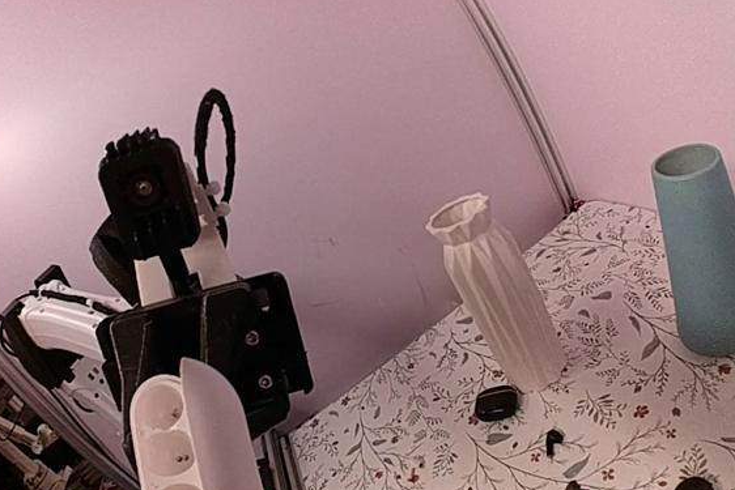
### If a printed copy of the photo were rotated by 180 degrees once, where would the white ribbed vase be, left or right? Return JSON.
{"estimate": "left"}

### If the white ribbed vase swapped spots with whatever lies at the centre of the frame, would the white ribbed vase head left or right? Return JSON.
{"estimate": "left"}

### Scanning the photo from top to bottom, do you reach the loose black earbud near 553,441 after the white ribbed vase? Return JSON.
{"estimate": "yes"}

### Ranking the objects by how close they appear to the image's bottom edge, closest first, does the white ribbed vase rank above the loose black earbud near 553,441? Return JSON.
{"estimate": "no"}

